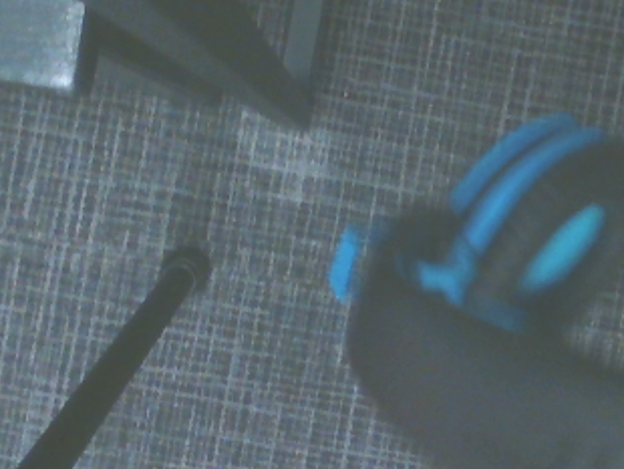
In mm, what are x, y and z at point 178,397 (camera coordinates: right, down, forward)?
(-86, 106, 813)

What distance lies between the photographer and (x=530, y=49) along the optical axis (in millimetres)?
785

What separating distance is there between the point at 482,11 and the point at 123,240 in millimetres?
277

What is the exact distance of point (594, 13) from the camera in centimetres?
78.1

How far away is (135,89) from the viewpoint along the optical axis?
80.1 cm

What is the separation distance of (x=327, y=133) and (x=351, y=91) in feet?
0.10

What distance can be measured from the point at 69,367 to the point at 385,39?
0.30 m

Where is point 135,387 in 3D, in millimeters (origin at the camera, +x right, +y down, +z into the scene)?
(-114, 99, 814)

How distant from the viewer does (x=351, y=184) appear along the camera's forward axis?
798 millimetres

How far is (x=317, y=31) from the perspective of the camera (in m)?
0.74

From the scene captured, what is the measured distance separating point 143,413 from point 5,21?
50.1 cm

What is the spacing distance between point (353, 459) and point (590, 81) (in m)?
0.29

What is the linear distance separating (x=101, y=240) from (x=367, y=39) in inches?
8.53

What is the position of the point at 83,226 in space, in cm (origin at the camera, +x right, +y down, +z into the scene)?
(-14.7, -0.6, 80.9)

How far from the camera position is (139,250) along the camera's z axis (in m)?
0.81

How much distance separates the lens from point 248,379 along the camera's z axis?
31.88 inches

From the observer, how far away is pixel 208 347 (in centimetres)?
81.0

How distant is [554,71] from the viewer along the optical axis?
78.6 cm
